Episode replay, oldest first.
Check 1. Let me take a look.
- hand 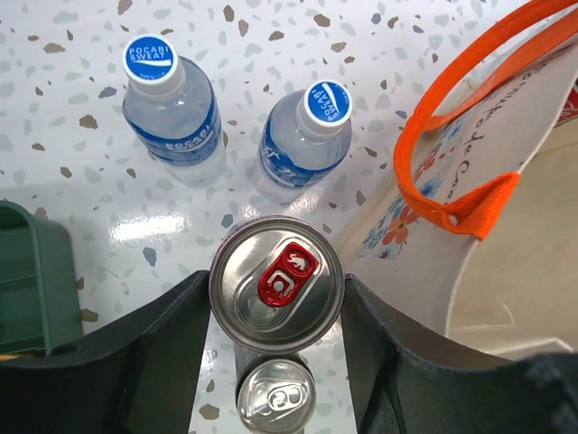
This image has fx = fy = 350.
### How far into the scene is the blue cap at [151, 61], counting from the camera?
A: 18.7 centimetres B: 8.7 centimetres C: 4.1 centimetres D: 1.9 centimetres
A

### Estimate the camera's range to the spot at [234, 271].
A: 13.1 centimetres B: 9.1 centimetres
A

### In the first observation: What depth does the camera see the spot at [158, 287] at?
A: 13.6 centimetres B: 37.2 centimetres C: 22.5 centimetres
B

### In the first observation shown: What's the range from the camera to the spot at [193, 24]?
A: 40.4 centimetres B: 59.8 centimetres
A

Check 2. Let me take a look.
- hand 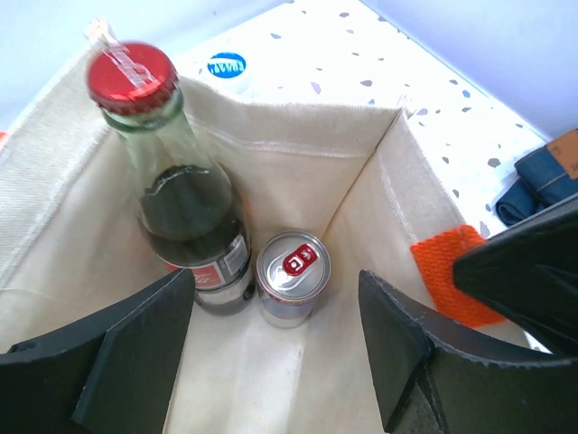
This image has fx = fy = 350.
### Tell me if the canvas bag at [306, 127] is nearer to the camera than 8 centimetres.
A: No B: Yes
A

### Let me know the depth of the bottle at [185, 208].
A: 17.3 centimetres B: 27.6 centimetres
A

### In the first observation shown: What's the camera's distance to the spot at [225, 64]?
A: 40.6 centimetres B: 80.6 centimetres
A

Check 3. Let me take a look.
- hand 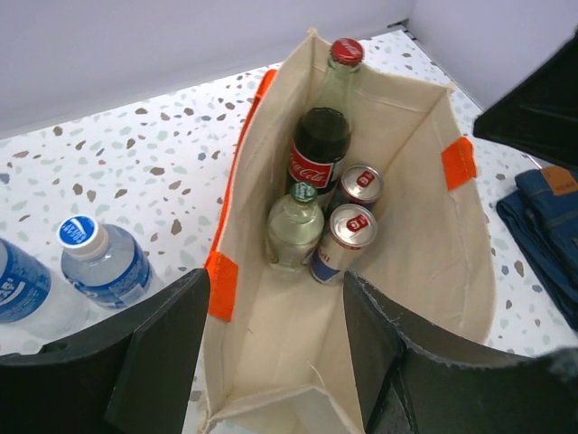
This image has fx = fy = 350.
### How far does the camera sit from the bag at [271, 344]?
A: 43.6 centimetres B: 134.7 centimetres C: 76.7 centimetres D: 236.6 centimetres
A

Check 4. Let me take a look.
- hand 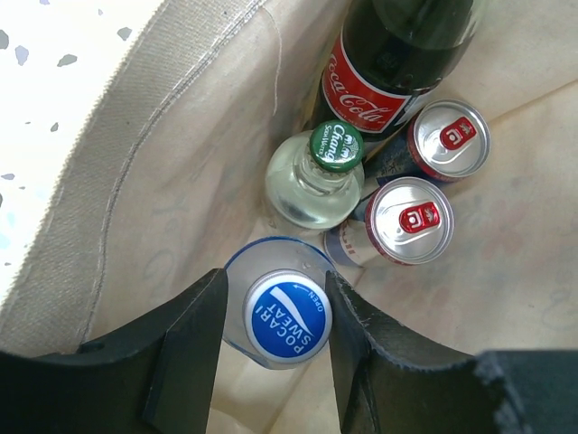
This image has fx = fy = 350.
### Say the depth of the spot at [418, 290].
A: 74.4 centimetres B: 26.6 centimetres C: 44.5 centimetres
B

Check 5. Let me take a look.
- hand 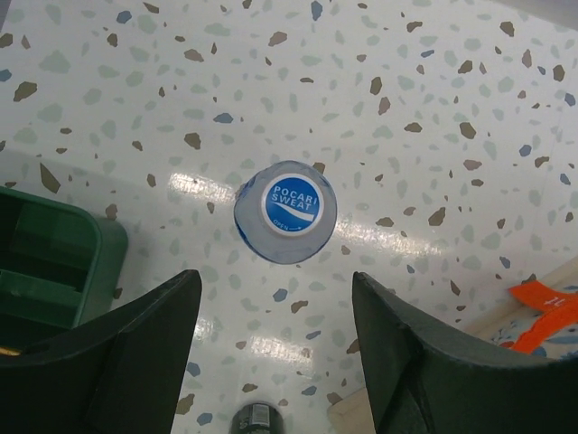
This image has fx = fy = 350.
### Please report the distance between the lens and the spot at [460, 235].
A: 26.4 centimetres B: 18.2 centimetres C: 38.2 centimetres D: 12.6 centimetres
C

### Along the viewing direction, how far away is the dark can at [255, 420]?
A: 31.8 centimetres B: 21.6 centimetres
A

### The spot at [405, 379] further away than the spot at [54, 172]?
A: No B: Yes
A

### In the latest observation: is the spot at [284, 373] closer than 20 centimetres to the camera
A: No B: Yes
A

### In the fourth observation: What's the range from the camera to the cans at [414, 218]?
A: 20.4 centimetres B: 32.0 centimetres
A

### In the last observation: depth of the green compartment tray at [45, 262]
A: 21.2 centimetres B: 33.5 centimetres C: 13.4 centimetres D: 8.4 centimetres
B

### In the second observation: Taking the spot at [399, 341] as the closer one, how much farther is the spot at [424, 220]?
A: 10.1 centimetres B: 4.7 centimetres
B

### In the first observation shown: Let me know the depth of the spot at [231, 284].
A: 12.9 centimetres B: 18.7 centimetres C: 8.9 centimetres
A

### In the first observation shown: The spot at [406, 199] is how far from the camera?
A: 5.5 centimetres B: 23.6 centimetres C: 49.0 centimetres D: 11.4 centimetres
B

